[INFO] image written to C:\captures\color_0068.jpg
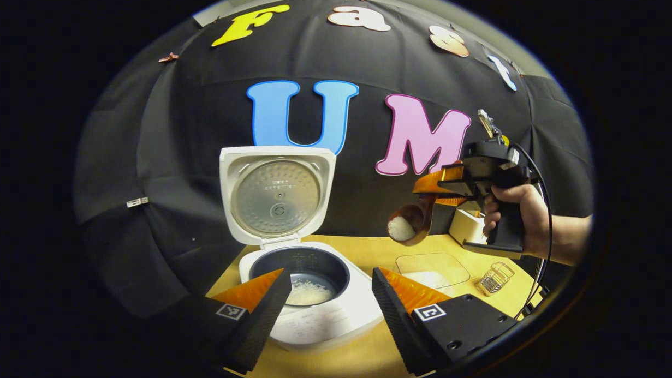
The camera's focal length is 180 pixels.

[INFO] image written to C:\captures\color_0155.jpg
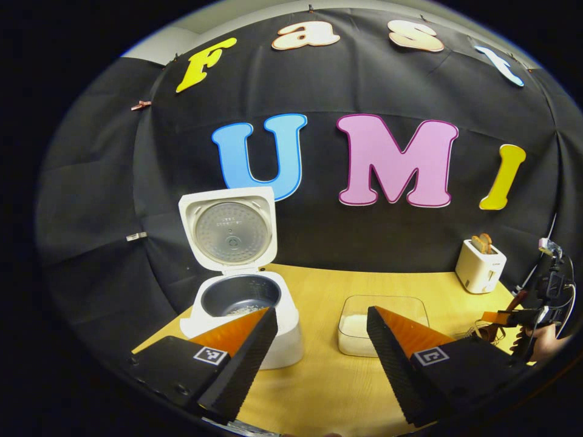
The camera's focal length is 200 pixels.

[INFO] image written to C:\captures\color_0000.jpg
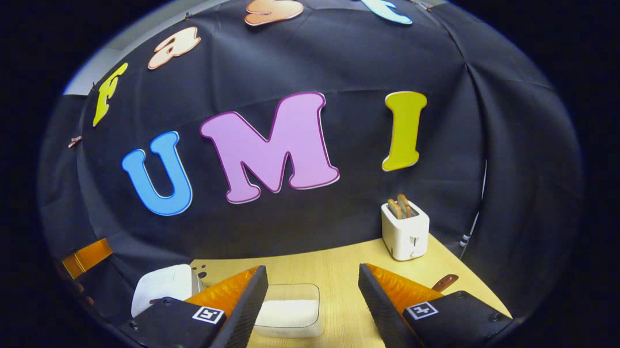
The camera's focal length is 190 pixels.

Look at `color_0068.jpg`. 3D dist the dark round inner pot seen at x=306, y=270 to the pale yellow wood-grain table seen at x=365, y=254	280 mm
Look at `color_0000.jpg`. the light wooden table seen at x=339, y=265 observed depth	576 mm
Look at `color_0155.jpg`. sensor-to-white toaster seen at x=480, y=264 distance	382 mm
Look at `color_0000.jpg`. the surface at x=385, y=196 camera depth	613 mm
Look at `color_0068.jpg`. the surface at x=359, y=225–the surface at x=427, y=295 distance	620 mm
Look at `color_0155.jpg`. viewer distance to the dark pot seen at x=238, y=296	528 mm
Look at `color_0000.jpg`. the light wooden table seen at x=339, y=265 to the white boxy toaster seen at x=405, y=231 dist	272 mm
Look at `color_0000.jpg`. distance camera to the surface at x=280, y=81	437 mm
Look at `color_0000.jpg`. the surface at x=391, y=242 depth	547 mm
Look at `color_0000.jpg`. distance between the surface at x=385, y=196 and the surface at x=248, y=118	525 mm
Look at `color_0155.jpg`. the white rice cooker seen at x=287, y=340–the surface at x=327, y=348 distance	194 mm
